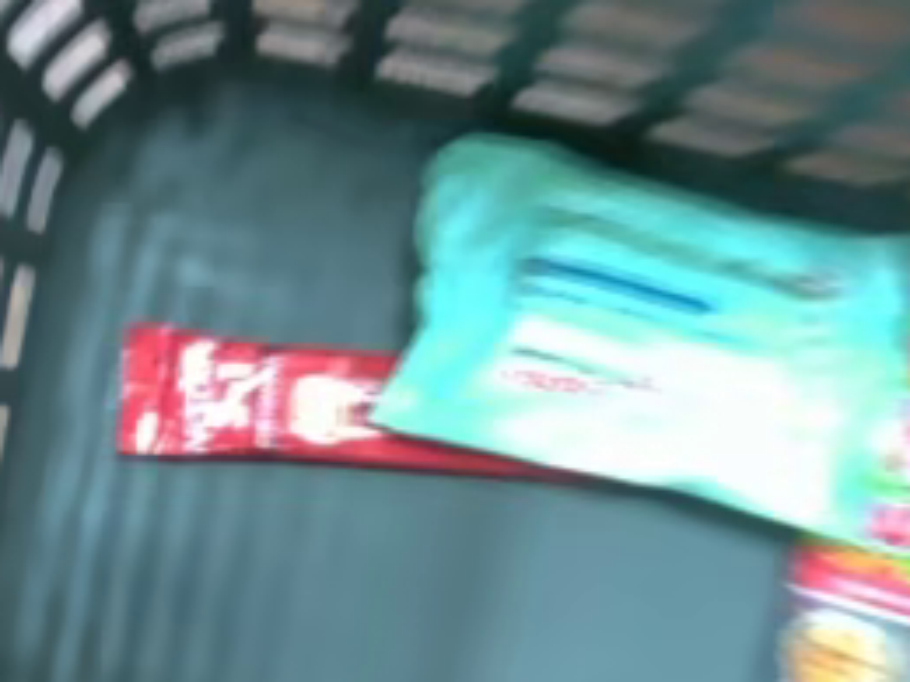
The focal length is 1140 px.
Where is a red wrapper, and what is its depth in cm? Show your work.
Position in the image: (229, 396)
Edge pixels: (341, 463), (348, 352)
Span in the image = sqrt((348 - 341)^2 + (463 - 352)^2) = 111 px
True span: about 3.0 cm
Depth = focal length * true span / span in the image = 1140 * 3.0 / 111 = 30.8 cm
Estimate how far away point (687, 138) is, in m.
0.279
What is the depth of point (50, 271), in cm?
30.2
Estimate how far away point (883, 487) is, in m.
0.295
